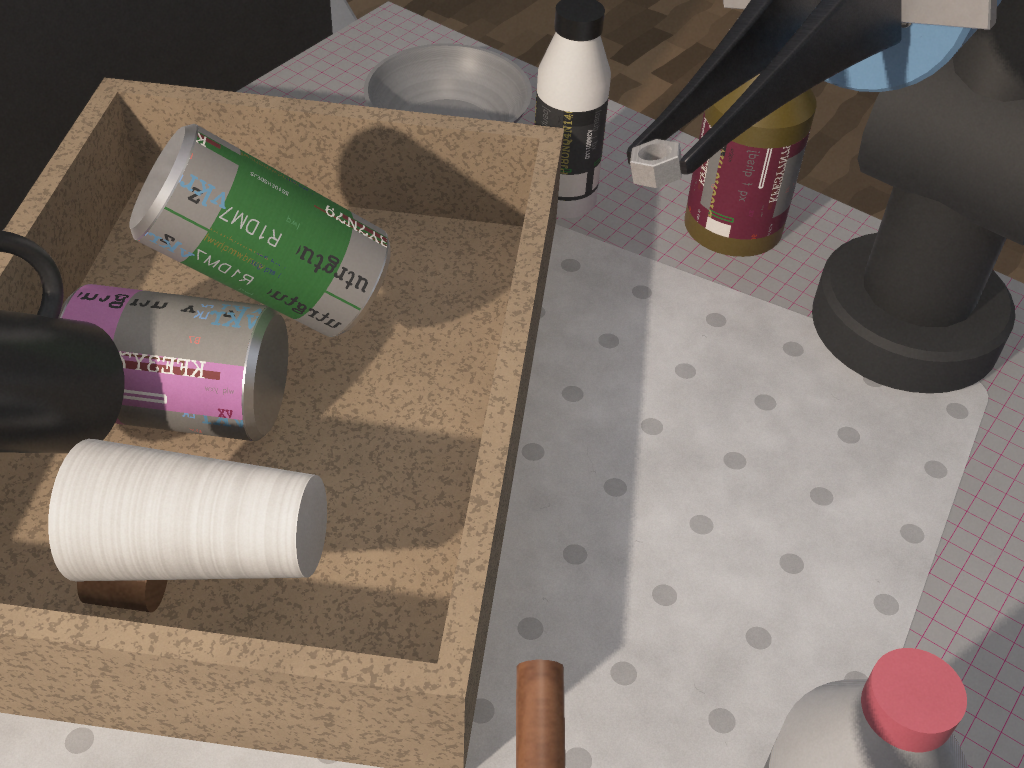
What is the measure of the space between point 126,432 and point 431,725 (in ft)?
0.880

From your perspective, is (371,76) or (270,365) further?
(371,76)

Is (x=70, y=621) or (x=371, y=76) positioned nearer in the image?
(x=70, y=621)

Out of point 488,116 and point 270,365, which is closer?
point 270,365

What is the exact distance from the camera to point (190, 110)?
765 millimetres

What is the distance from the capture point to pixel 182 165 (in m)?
0.575

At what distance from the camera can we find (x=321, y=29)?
1.068 meters

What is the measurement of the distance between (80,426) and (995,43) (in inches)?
19.10

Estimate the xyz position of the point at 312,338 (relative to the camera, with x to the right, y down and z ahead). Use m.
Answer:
(-0.120, -0.027, 0.719)

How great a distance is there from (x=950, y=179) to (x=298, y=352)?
0.377 m

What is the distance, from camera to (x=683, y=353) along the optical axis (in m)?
0.727

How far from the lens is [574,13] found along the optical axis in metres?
0.719

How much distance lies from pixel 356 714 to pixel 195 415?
197 mm

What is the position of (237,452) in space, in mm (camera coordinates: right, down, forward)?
(-151, 38, 657)

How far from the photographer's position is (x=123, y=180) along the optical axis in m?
0.788

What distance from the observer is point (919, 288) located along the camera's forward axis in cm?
68.4

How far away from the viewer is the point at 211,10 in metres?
0.949
